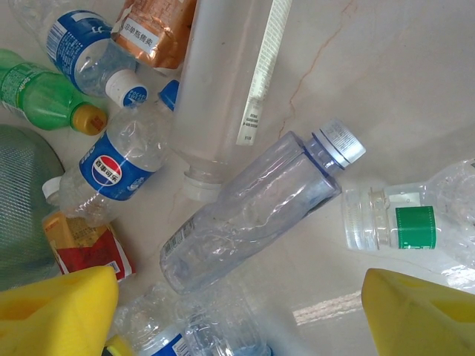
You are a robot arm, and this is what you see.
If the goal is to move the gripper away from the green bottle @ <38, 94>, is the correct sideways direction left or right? Right
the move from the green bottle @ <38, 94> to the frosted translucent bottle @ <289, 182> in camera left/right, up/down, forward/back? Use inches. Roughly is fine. Right: 9 inches, down: 3 inches, back: 4 inches
